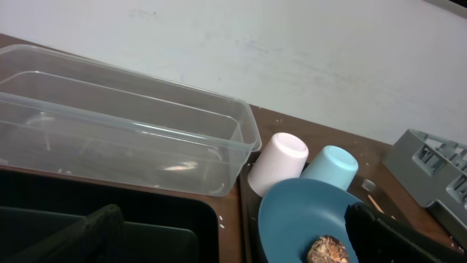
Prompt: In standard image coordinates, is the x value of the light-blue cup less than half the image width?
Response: no

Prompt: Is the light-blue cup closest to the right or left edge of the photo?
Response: right

